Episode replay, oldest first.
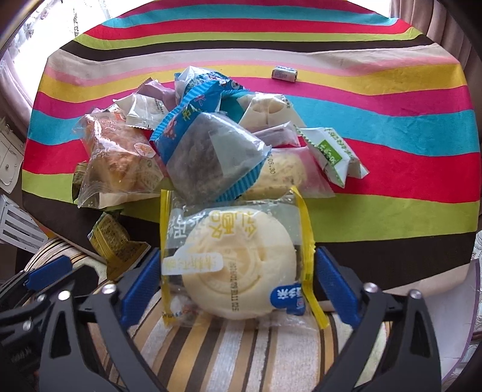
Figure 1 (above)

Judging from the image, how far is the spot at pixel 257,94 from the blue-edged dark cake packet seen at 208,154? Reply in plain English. It comes to 0.092 m.
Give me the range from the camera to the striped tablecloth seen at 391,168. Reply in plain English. Depth: 0.155 m.
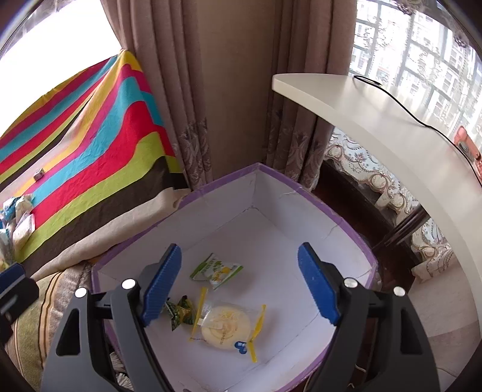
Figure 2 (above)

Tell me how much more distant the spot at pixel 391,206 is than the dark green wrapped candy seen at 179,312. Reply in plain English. About 0.513 m.
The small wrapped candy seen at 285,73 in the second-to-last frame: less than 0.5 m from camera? yes
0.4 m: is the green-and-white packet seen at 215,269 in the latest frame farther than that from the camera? no
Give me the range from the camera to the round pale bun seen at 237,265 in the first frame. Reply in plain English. Maybe 0.091 m.
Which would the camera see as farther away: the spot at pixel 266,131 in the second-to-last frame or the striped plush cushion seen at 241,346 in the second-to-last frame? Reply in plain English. It would be the spot at pixel 266,131 in the second-to-last frame.
